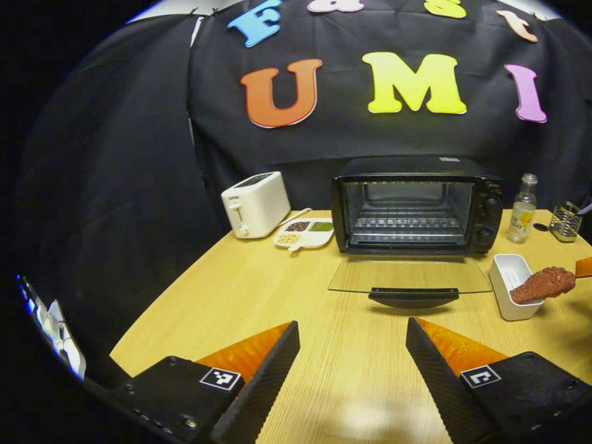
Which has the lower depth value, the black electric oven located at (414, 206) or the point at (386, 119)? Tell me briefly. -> Pretty sure it's the black electric oven located at (414, 206).
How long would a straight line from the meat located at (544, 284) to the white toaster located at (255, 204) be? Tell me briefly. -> Straight line: 65.9 centimetres.
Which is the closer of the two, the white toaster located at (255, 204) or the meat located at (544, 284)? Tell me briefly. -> The meat is closest.
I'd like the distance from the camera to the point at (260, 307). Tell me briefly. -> Roughly 38.3 centimetres from the viewpoint.
